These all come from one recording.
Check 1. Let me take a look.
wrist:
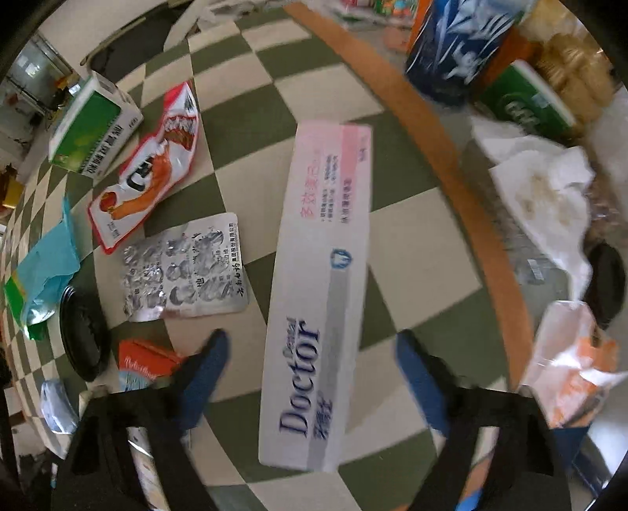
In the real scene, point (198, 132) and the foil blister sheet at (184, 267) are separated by 11.3 centimetres, point to point.
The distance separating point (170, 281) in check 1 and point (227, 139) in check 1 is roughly 11.2 centimetres.
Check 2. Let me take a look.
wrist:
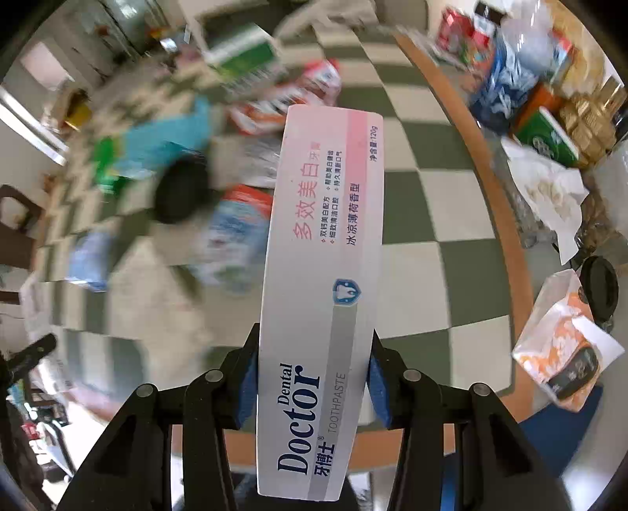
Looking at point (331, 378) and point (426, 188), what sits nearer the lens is point (331, 378).
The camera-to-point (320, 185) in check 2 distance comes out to 9.3 centimetres.
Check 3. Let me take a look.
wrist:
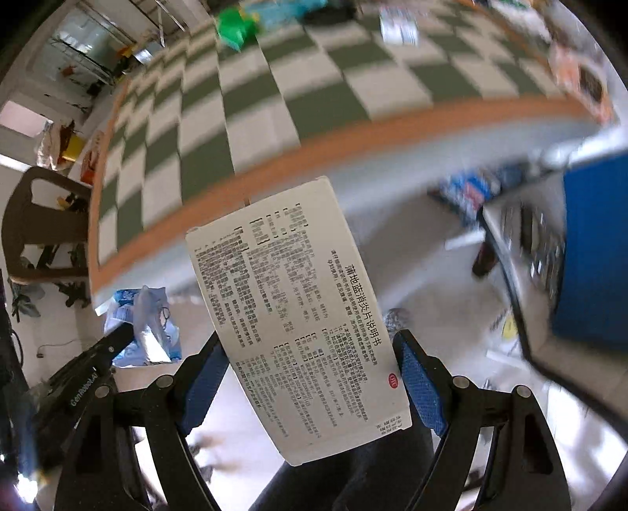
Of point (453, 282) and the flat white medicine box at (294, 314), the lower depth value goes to the flat white medicine box at (294, 314).
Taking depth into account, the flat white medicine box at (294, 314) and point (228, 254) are 4.0 centimetres apart.
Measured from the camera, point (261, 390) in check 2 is 9.0 centimetres away.
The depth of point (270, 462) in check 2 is 9.0 centimetres.
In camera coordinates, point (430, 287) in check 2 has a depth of 25.0 centimetres.
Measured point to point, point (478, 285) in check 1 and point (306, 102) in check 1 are 18.5 centimetres apart.
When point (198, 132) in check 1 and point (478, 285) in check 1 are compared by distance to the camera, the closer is point (478, 285) in check 1.
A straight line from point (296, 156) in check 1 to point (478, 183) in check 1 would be 13.2 centimetres long.
